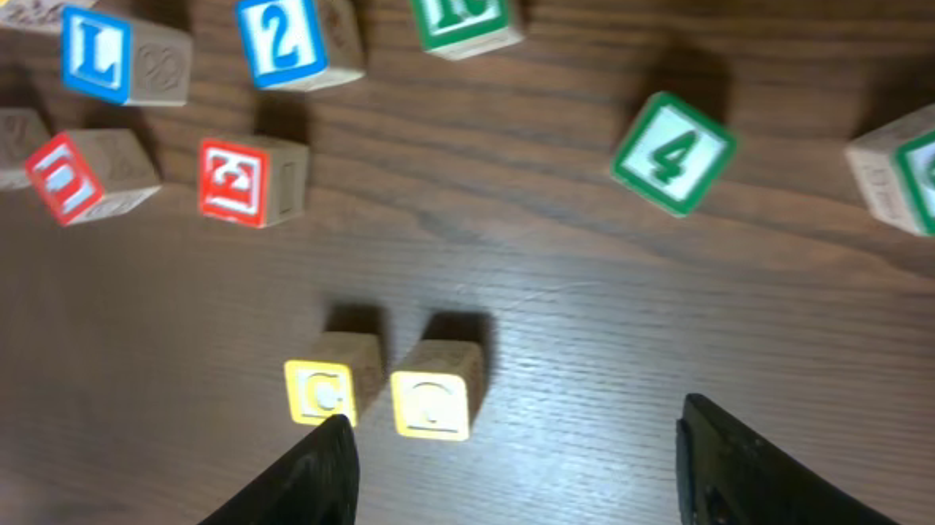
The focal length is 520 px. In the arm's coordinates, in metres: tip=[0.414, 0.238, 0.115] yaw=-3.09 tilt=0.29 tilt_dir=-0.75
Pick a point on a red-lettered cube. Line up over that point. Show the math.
Red-lettered cube: pixel (89, 172)
Going straight down, the gripper lands at: (565, 281)
Gap right in the image ≈ -0.192 m
Gap up in the image ≈ 0.044 m
Image right, in the arm's axes = (cos(yaw), sin(yaw)) = (cos(-3.09), sin(-3.09)) = (-0.999, -0.052)
Image up, in the arm's axes = (-sin(yaw), cos(yaw)) = (0.052, -0.999)
Move = gap right * image right + gap up * image up = -0.192 * (-0.999, -0.052) + 0.044 * (0.052, -0.999) = (0.194, -0.034) m
New position = tip + move = (0.414, 0.238) + (0.194, -0.034) = (0.608, 0.204) m
Distance to move = sqrt(0.194^2 + (-0.034)^2) = 0.197 m
Already lined up (within 0.02 m)? 0.197 >= 0.02, so no
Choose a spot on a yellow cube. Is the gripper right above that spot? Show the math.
Yellow cube: pixel (438, 375)
Going straight down, the gripper lands at: (565, 281)
Gap right in the image ≈ -0.046 m
Gap up in the image ≈ -0.033 m
Image right, in the arm's axes = (cos(yaw), sin(yaw)) = (cos(-3.09), sin(-3.09)) = (-0.999, -0.052)
Image up, in the arm's axes = (-sin(yaw), cos(yaw)) = (0.052, -0.999)
Move = gap right * image right + gap up * image up = -0.046 * (-0.999, -0.052) + (-0.033) * (0.052, -0.999) = (0.044, 0.035) m
New position = tip + move = (0.414, 0.238) + (0.044, 0.035) = (0.458, 0.273) m
Distance to move = sqrt(0.044^2 + 0.035^2) = 0.056 m
Lined up (within 0.02 m)? 0.056 >= 0.02, so no
